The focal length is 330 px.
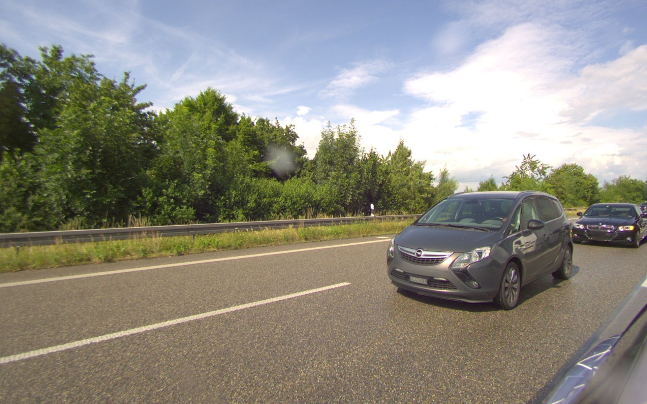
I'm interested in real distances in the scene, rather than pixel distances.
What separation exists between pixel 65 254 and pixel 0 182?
4.35 meters

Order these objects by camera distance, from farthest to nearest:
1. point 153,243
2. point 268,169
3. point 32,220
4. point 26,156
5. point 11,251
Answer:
1. point 268,169
2. point 26,156
3. point 32,220
4. point 153,243
5. point 11,251

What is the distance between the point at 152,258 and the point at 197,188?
4919 mm

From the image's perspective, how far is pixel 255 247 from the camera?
10548 millimetres

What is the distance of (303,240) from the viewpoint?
1209 centimetres

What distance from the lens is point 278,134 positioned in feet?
79.2

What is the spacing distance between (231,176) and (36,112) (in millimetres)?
8128

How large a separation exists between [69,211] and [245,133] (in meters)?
10.7

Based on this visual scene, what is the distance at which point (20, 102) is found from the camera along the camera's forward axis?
567 inches

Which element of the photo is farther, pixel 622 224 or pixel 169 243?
pixel 622 224

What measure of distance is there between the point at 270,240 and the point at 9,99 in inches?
436

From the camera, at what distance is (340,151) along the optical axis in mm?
18749

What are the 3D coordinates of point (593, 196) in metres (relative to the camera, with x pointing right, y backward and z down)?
(46.77, -56.92, -0.34)

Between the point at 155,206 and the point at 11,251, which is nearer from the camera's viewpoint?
the point at 11,251

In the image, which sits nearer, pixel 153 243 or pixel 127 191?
pixel 153 243

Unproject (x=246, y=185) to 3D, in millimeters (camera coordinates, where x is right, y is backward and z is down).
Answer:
(-3226, -14764, -543)

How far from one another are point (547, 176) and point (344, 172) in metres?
44.5

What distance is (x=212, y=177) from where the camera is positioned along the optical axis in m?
13.7

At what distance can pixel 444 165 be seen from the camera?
29.7 meters

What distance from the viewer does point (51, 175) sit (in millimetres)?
10043

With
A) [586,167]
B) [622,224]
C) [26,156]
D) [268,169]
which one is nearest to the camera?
[622,224]

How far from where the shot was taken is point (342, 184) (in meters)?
18.4

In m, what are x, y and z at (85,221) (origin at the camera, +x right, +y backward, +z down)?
(-7.62, -10.89, 0.72)
